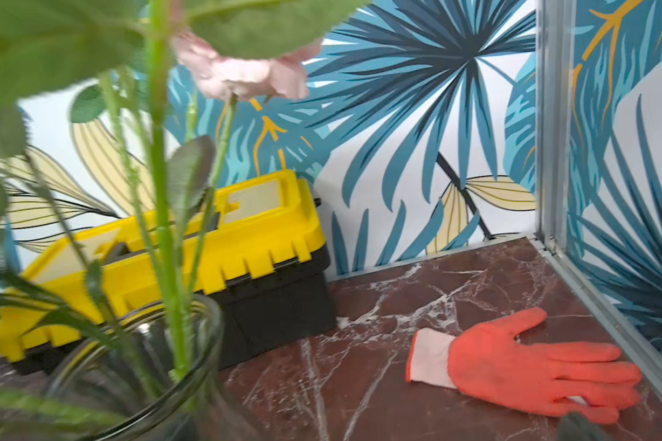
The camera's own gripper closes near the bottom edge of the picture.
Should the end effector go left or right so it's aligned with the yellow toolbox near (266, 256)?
Easy: left.
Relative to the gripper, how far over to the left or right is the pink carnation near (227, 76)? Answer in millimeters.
Looks like 71 millimeters left.
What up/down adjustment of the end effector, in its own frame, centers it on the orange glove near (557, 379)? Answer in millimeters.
Move 207 millimeters down.
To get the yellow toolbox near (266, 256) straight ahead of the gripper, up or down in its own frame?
You'd move down.
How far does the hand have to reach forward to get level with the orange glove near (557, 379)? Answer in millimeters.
Looks like 201 millimeters.
